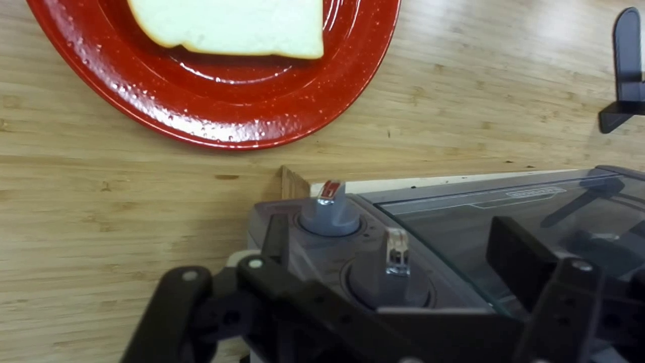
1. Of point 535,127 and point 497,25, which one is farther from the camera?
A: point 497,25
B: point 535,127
B
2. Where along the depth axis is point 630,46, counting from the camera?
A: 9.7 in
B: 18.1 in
B
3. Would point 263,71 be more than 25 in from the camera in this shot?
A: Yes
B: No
B
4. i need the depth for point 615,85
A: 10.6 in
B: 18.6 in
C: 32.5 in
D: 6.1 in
B
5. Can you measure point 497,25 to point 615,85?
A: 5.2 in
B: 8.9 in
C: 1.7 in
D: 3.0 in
B
